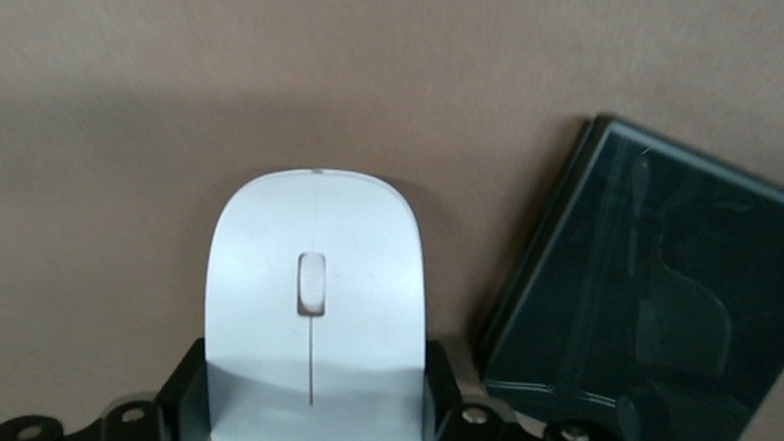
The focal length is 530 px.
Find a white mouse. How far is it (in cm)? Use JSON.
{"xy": [314, 311], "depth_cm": 13.0}
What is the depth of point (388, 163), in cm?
15.1
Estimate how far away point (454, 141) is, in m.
0.149
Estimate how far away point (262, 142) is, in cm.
15.3
